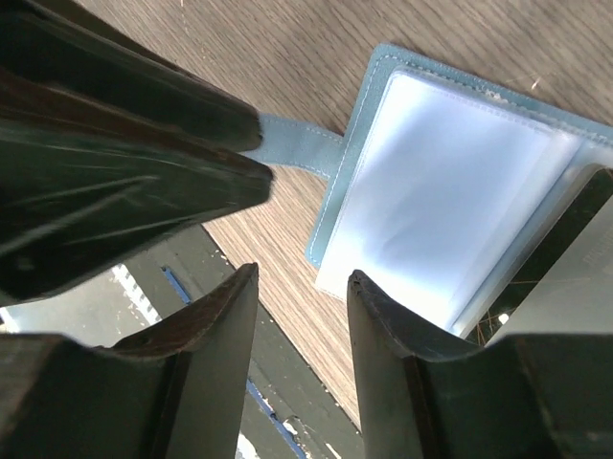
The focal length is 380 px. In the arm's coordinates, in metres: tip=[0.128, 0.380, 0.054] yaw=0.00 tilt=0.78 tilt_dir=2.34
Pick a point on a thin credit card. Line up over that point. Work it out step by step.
Thin credit card: at (595, 195)
Going straight down, the gripper lands at: (331, 255)
Error right in the image ≈ 0.088 m
Error up in the image ≈ 0.040 m
Image right, in the arm's axes = (cos(yaw), sin(yaw)) = (cos(0.00), sin(0.00)) = (1.000, 0.000)
Image up, in the arm's axes = (-sin(yaw), cos(yaw)) = (0.000, 1.000)
Move = error right · image right + error up · image up = 0.088 · (1.000, 0.000) + 0.040 · (0.000, 1.000) = (0.088, 0.040) m
Target = tip + move = (0.128, 0.380) + (0.088, 0.040) = (0.216, 0.420) m
Distance to move = √(0.088² + 0.040²) = 0.097 m
Lined up before the move (within 0.02 m)? 0.097 ≥ 0.02, so no
